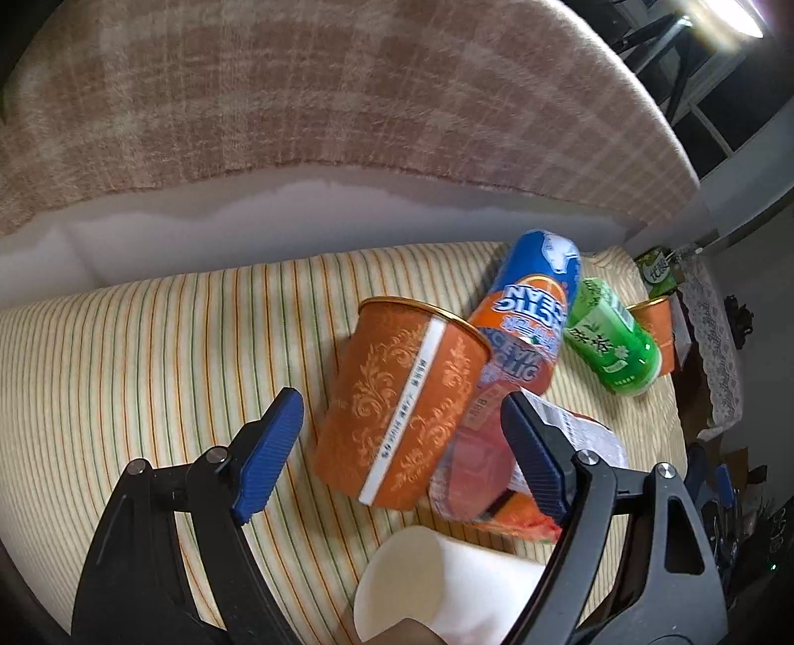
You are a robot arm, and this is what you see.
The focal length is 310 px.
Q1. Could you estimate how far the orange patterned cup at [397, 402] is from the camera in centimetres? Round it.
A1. Around 11 cm

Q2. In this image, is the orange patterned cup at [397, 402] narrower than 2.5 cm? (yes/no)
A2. No

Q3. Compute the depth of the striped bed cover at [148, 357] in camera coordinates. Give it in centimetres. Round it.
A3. Around 13 cm

